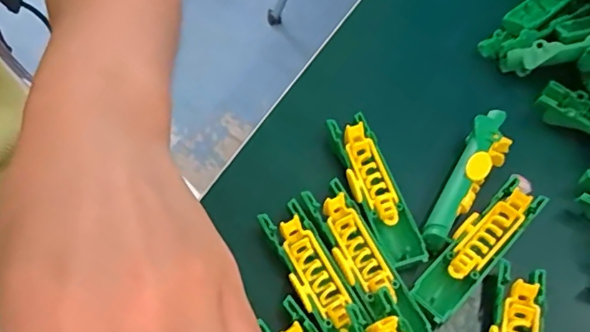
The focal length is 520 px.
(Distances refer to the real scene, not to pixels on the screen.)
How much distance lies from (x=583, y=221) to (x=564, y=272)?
27mm

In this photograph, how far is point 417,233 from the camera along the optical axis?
221 millimetres

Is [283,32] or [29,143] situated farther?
[283,32]

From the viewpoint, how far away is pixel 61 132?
0.549ft

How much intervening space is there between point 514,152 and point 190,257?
0.179 meters

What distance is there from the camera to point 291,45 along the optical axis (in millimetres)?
1367

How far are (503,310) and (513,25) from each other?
167mm

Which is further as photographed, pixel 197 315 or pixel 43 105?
pixel 43 105

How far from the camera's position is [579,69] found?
0.900 ft

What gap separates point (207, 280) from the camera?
0.502ft

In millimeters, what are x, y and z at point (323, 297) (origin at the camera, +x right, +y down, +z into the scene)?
(11, 51, 203)

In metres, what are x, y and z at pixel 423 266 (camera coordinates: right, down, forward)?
(0.053, 0.042, 0.217)

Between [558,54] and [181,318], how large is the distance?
0.240 meters

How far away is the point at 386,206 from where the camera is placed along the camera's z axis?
22.4 cm

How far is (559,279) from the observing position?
0.231 m

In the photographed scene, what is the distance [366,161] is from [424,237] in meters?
0.043

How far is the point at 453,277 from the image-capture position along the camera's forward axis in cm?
21.2

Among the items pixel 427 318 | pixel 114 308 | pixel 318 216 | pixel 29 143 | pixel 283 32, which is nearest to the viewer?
pixel 114 308

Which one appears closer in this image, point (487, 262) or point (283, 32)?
point (487, 262)

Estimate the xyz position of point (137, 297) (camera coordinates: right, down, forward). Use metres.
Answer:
(-0.041, 0.034, 0.134)

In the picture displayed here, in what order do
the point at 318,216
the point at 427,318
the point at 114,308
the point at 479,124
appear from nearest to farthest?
the point at 114,308
the point at 427,318
the point at 318,216
the point at 479,124

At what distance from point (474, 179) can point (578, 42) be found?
0.108 metres

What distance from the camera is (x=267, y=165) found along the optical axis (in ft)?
0.808
